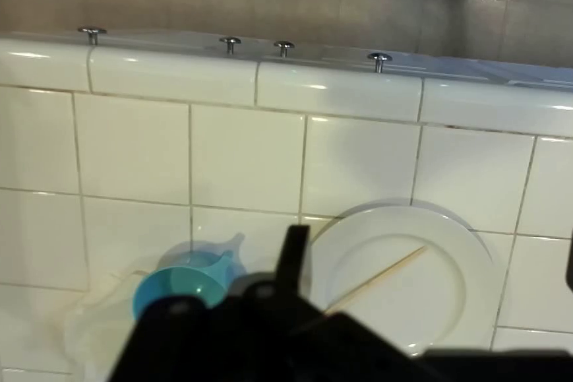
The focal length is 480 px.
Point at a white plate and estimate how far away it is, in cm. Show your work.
Position in the image: (430, 305)
Edges: (323, 232), (494, 319)
Size in pixels = √((494 - 323)² + (319 - 232)²) = 192 px
Real size ≈ 20.2 cm
Distance = focal length × real size / size in pixels = 480 × 20.2 / 192 = 50.5 cm
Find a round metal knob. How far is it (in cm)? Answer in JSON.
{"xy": [377, 57], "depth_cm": 57.1}
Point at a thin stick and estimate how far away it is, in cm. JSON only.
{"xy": [409, 258], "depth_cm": 49.6}
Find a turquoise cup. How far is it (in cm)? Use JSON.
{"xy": [207, 272], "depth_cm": 45.3}
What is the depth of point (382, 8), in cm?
132.9
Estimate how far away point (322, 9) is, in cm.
133.3
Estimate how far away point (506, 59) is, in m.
1.38
